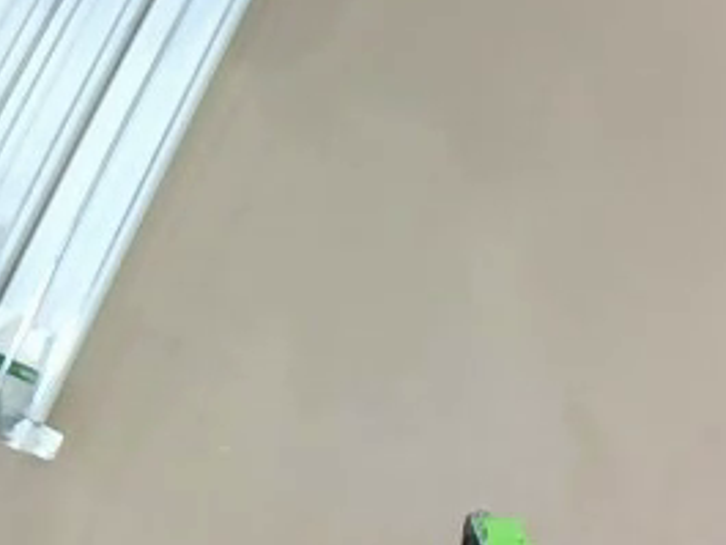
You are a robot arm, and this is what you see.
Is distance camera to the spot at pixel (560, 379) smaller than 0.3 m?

nope

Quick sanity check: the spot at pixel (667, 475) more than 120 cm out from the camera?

nope

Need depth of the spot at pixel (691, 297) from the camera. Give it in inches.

~21.7 in

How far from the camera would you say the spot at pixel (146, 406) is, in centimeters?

~59.3 cm

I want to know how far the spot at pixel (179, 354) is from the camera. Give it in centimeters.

~59.8 cm

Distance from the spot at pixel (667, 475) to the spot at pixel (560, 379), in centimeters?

~8.1 cm

